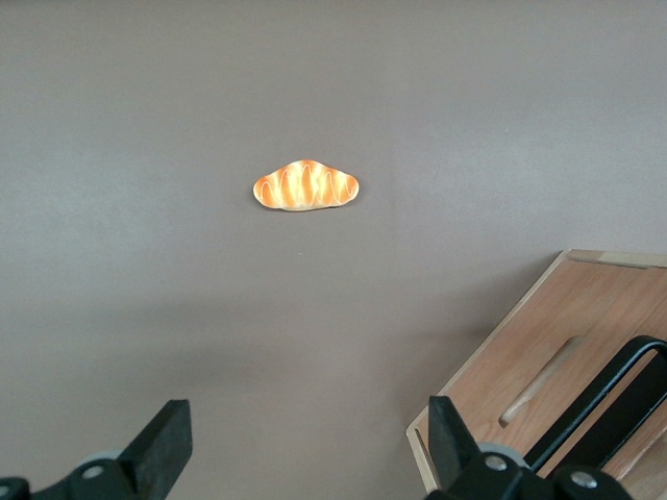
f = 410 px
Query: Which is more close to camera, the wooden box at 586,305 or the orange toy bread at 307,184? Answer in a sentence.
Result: Comparing how far the wooden box at 586,305 and the orange toy bread at 307,184 are from the camera, the nearer is the wooden box.
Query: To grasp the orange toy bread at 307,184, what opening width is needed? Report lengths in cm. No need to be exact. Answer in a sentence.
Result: The orange toy bread at 307,184 measures 6cm across.
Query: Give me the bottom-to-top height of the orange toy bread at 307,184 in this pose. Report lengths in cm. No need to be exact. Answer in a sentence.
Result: In this pose, the height of the orange toy bread at 307,184 is 3cm.
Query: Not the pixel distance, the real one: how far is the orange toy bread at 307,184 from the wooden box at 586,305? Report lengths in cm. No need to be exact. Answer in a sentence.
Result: The direct distance between the orange toy bread at 307,184 and the wooden box at 586,305 works out to 34cm.
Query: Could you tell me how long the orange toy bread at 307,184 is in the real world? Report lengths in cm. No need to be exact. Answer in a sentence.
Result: At full length, the orange toy bread at 307,184 measures close to 13cm.
